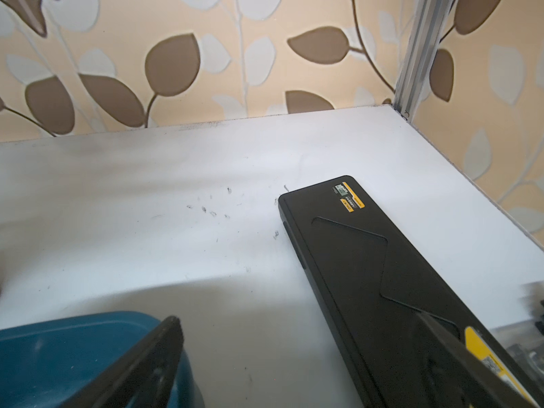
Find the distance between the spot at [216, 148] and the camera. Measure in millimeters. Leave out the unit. 370
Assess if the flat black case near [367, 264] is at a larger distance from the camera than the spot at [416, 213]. Nope
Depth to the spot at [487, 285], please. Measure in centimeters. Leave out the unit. 18.1
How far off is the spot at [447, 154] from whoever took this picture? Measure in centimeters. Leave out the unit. 33.1
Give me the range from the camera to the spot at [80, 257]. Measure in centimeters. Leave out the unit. 24.3
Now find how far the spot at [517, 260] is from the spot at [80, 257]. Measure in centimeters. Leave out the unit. 41.9
